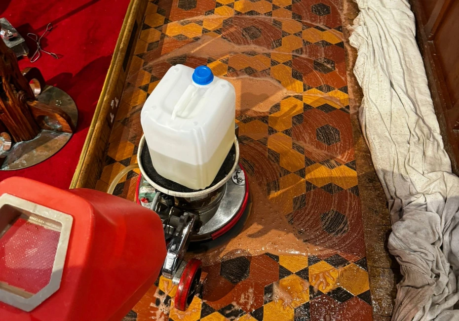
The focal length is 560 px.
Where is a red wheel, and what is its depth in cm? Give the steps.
Location: (188, 284)
Edges: (179, 309), (196, 259)
Apparent span = √((196 − 179)² + (309 − 259)²) = 53 px
True span ≈ 14.8 cm
Depth = focal length × true span ÷ apparent span = 560 × 14.8 ÷ 53 = 156.4 cm
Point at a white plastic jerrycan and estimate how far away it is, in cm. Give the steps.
Location: (189, 125)
Edges: (186, 186), (192, 68)
Apparent span = √((192 − 186)² + (186 − 68)²) = 118 px
True span ≈ 30.8 cm
Depth = focal length × true span ÷ apparent span = 560 × 30.8 ÷ 118 = 146.2 cm
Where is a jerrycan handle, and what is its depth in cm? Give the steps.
Location: (192, 89)
Edges: (171, 118), (209, 67)
Apparent span = √((209 − 171)² + (118 − 67)²) = 64 px
True span ≈ 16.5 cm
Depth = focal length × true span ÷ apparent span = 560 × 16.5 ÷ 64 = 144.4 cm
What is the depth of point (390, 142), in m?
2.07
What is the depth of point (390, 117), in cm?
214.3
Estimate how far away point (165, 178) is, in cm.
159.0
